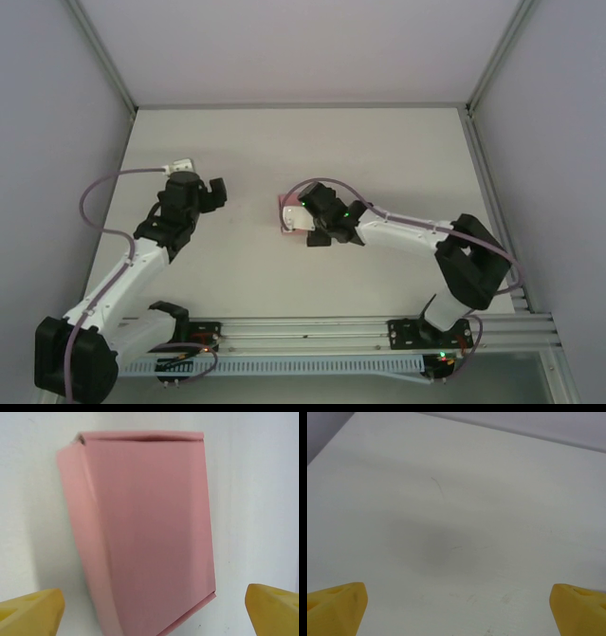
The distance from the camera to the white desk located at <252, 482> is 266mm.
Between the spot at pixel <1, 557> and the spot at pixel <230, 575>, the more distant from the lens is the spot at pixel <230, 575>.
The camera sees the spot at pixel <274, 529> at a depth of 327mm.
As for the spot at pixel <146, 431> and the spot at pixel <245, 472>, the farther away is the spot at pixel <245, 472>.
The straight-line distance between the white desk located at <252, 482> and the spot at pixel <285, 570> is 238mm.
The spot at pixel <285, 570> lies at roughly 380mm from the camera.
